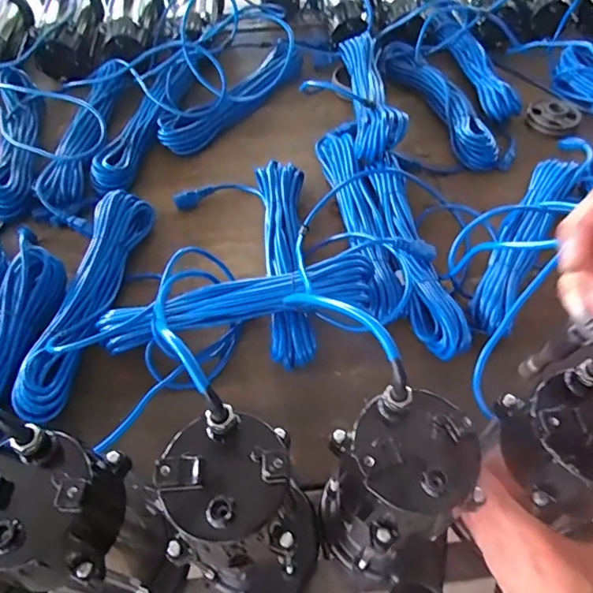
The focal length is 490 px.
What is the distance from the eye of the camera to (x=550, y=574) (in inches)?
13.77

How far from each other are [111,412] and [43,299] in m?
0.194

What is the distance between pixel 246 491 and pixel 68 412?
0.357 m

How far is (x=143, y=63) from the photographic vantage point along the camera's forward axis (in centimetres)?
92.9

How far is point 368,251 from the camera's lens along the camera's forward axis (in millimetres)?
647

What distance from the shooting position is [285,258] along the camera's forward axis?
2.176 feet

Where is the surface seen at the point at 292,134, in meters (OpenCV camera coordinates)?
(-0.006, -0.297, 0.890)

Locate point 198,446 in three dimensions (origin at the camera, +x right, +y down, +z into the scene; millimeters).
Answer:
(-65, 100, 324)

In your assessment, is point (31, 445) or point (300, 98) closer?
point (31, 445)

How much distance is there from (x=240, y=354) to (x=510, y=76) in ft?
2.604

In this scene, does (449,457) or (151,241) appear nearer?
(449,457)

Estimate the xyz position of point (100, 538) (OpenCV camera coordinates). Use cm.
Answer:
(-14.4, 17.8, 35.7)

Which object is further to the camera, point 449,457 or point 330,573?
point 330,573

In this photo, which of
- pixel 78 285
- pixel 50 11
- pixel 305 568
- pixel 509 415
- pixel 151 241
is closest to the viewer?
pixel 509 415

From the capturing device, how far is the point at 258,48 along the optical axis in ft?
3.290

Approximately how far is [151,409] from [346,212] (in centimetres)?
38.3

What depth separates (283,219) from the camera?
2.308ft

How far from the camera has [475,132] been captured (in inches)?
31.34

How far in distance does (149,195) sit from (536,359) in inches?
25.09

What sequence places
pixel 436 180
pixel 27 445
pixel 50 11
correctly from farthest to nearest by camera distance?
pixel 50 11, pixel 436 180, pixel 27 445

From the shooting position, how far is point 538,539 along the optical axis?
353 millimetres

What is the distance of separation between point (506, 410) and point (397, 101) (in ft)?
2.353

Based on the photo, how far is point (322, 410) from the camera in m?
0.591
